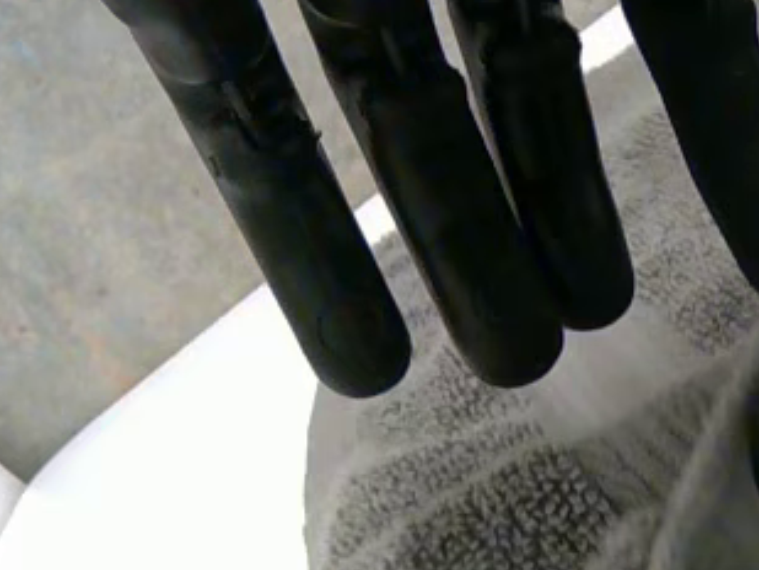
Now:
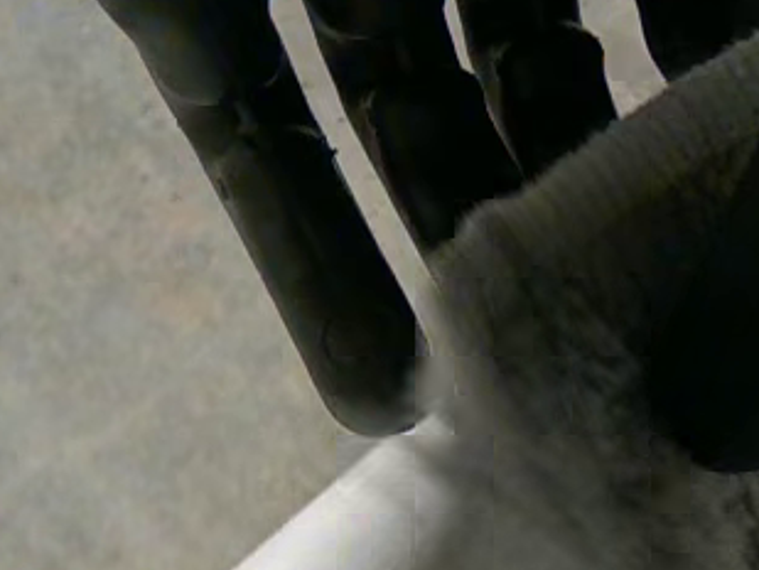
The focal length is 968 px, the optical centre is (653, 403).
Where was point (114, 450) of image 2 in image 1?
[96, 176]
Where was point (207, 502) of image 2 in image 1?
[196, 241]
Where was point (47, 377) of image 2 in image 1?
[21, 88]
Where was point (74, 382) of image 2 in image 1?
[51, 96]
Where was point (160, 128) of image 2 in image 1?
out of view
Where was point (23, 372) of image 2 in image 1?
out of view
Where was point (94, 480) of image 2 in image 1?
[76, 206]
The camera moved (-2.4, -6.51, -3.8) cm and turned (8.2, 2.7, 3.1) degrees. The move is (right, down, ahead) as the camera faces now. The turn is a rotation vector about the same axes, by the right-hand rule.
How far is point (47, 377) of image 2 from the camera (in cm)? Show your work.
Match in image 1: (21, 88)
Lens distortion: too large to triangulate
Estimated depth ≈ 58.3 cm
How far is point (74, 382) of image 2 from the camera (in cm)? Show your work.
Match in image 1: (51, 96)
Lens distortion: too large to triangulate
Estimated depth ≈ 59.0 cm
